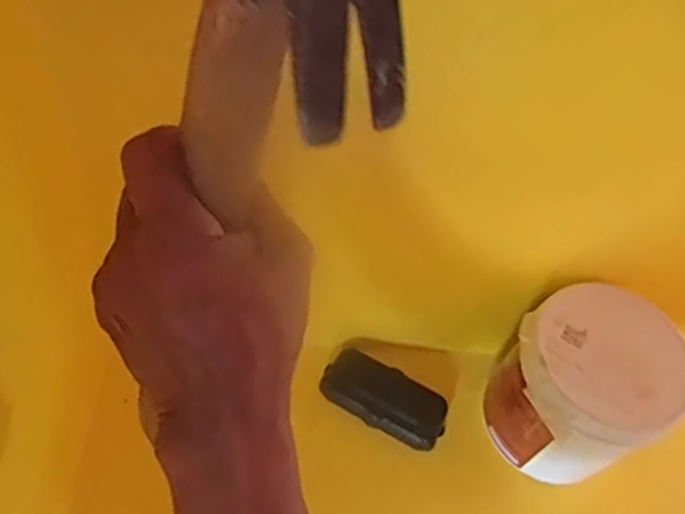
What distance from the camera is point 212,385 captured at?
0.273 metres

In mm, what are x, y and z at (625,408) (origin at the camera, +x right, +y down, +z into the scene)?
(191, 102, 514)

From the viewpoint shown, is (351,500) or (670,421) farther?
(351,500)

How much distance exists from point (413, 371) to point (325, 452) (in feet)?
0.373

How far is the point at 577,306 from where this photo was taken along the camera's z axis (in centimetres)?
55.5

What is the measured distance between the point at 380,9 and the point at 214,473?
0.626ft

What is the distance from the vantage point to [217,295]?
26.2cm

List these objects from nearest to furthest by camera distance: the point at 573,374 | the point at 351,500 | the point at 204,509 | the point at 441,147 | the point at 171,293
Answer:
the point at 171,293
the point at 204,509
the point at 441,147
the point at 573,374
the point at 351,500

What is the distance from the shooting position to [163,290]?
10.08 inches

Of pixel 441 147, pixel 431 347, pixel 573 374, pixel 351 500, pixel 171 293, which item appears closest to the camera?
pixel 171 293

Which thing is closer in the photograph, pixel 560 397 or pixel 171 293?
pixel 171 293

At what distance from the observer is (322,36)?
0.537 ft

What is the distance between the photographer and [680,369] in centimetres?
53.8

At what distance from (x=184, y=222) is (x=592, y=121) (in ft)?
0.991

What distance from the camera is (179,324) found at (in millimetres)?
260

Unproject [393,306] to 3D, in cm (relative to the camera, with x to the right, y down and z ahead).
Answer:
(4.2, 4.2, 62.2)

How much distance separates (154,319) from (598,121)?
31.8 centimetres

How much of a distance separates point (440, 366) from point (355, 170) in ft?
0.874

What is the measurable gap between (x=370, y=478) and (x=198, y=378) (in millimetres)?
377

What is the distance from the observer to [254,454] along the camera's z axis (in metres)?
0.284

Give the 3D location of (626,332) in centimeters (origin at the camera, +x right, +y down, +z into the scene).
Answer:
(20.5, 5.4, 54.7)

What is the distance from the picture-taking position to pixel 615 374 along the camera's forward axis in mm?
530

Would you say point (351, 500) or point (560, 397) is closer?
point (560, 397)
